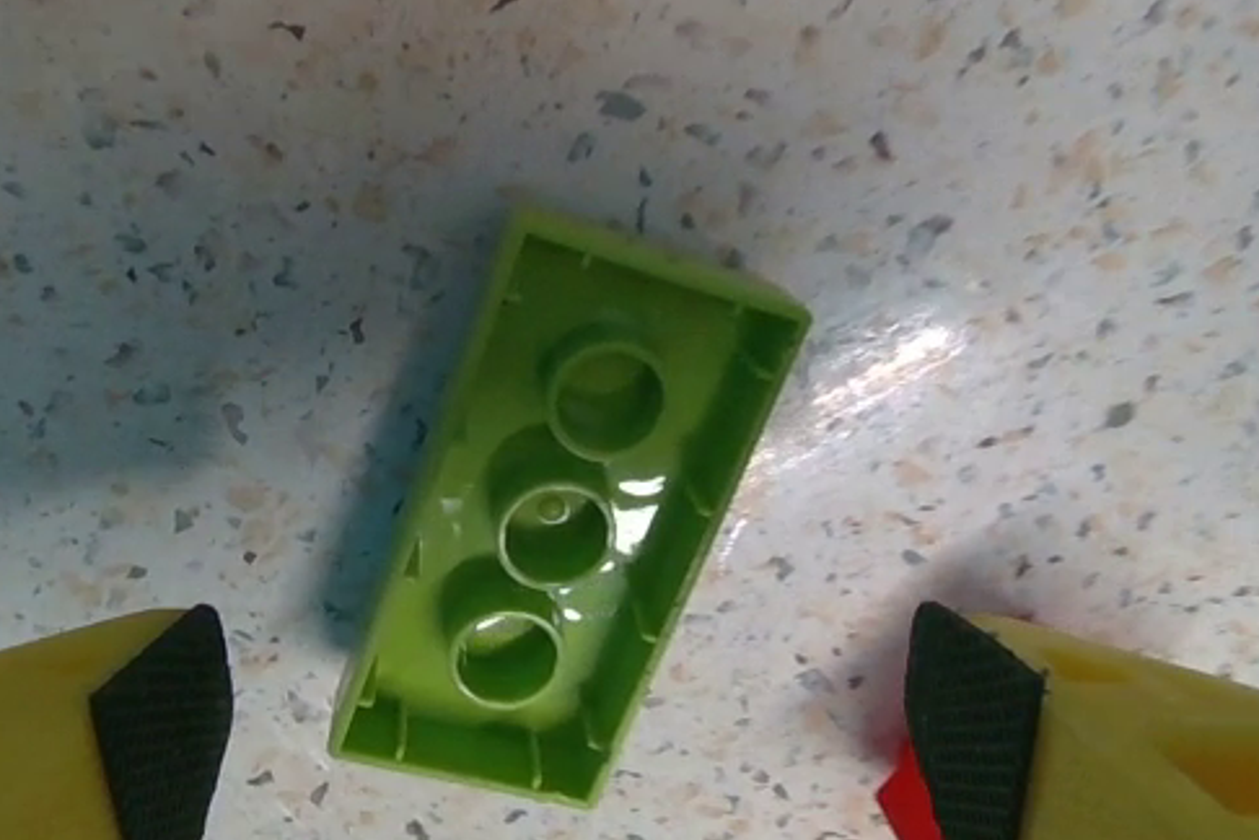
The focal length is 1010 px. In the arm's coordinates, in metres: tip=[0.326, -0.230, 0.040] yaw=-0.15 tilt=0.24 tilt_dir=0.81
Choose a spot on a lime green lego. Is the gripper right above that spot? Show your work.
Lime green lego: pixel (571, 504)
Spot straight below the gripper: (550, 572)
Gap right in the picture ~ 0.002 m
Gap up in the picture ~ 0.006 m
Picture right, in the arm's axes = (cos(yaw), sin(yaw)) = (cos(-0.15), sin(-0.15)) = (0.989, -0.149)
Picture up, in the arm's axes = (-sin(yaw), cos(yaw)) = (0.149, 0.989)
Move = gap right * picture right + gap up * picture up = 0.002 * (0.989, -0.149) + 0.006 * (0.149, 0.989) = (0.003, 0.006) m
Target = tip + move = (0.326, -0.230) + (0.003, 0.006) = (0.329, -0.224) m
Distance to move = sqrt(0.003**2 + 0.006**2) = 0.007 m
Lined up (within 0.02 m)? 0.007 < 0.02, so yes
